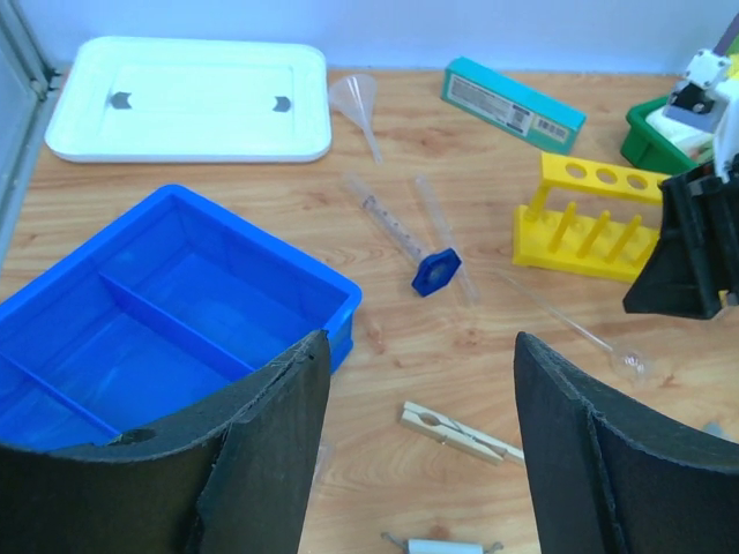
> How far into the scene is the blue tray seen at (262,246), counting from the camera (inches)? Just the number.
16.1
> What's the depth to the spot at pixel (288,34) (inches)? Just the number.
26.8
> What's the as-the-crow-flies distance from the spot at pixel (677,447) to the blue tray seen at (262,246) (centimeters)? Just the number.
36.9
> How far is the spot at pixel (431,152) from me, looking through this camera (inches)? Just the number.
24.0
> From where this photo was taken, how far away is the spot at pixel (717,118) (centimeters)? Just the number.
29.1
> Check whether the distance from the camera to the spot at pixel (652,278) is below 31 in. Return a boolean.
true
